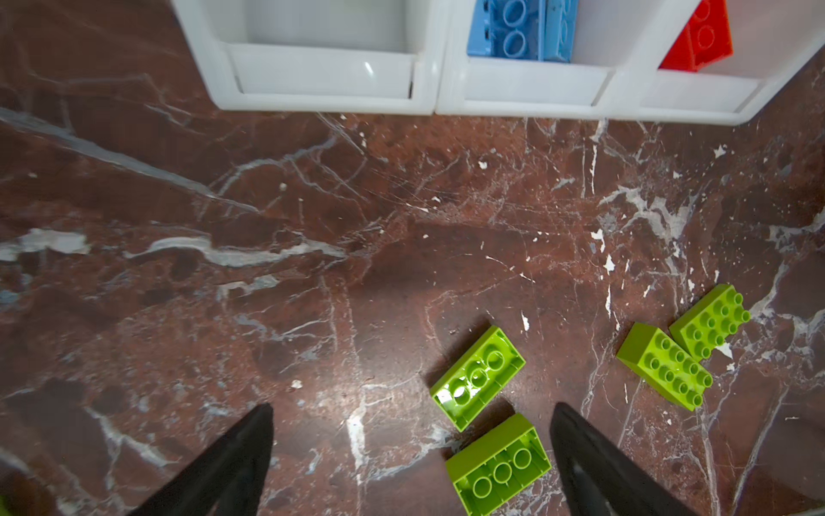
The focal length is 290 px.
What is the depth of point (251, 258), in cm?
18.3
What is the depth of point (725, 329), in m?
0.235
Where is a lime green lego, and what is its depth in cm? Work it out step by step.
Pixel: (505, 461)
Edges: (458, 494), (539, 438)
Size in the image = sqrt((539 - 458)**2 + (494 - 438)**2) = 98 px
Actual size ~ 6.5 cm
Distance from the camera = focal length * actual size / size in the image = 290 * 6.5 / 98 = 19.2 cm
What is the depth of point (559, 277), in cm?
22.3
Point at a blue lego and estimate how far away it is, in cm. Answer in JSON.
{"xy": [563, 27], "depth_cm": 19.0}
